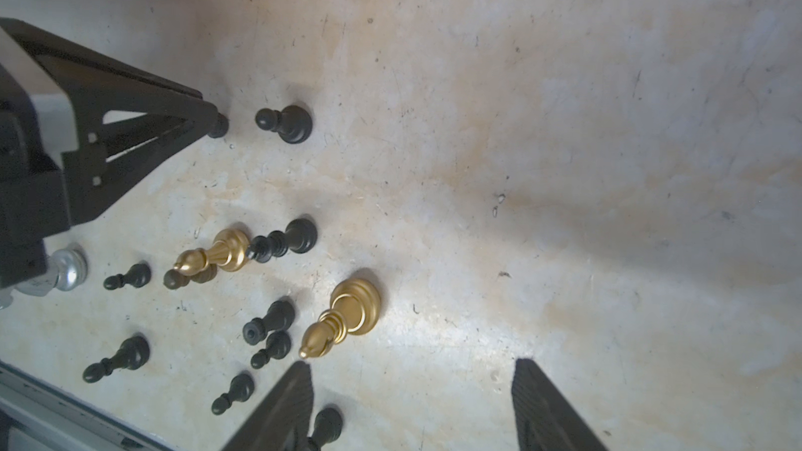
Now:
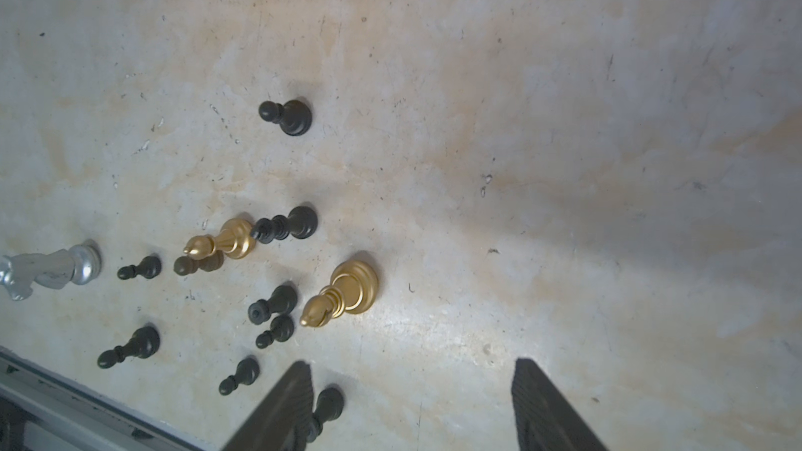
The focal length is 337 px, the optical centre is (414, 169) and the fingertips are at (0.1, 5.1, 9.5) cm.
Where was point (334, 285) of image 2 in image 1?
[334, 308]
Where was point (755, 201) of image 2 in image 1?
[787, 234]
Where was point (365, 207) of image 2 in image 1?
[368, 221]
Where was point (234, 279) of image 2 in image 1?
[228, 291]
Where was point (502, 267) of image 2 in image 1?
[514, 292]
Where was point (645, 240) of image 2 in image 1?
[667, 271]
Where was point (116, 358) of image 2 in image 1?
[103, 372]
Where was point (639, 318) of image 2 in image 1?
[657, 351]
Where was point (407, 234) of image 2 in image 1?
[413, 253]
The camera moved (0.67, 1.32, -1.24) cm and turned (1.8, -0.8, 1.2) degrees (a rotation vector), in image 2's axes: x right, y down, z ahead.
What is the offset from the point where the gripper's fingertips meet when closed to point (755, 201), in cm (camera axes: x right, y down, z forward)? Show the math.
Same point in image 1: (787, 234)
Lens distortion: small
Corrected for the turn = (787, 234) rotated by (-1.8, 0.8, -1.2) degrees = (801, 238)
Parallax in x = 801 − 755 = 46 px
Pixels from centre = 801 − 414 = 387 px
Depth = (focal length × move right − pixels from centre × move ahead) ÷ parallax = (337 × 0.67 − 387 × (-1.24)) ÷ 46 = (225.79 − (-479.88)) ÷ 46 = 705.67 ÷ 46 = 15.3 cm
Right of the camera ≈ 15.6 cm
Down from the camera ≈ 1.3 cm
From the fingertips = (right, down, depth) − fingertips = (15.6, 1.3, 15.3) − (0.1, 5.1, 9.5) = (15.5, -3.8, 5.8) cm
Would the fingertips close on that exact spot? no
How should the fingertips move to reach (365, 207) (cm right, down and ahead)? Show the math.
Same point in image 1: (368, 221)
Lens distortion: small
Corrected for the turn = (368, 221) rotated by (-1.8, 0.8, -1.2) degrees = (374, 233)
Parallax in y = 233 − 207 = 26 px
Pixels from centre = 233 − 169 = 64 px
Depth = (focal length × move down − pixels from centre × move ahead) ÷ parallax = (337 × 1.32 − 64 × (-1.24)) ÷ 26 = (444.84 − (-79.36)) ÷ 26 = 524.2 ÷ 26 = 20.2 cm
Right of the camera ≈ -2.9 cm
Down from the camera ≈ 2.1 cm
From the fingertips = (right, down, depth) − fingertips = (-2.9, 2.1, 20.2) − (0.1, 5.1, 9.5) = (-3.0, -3.0, 10.7) cm
Would the fingertips close on that exact spot? no
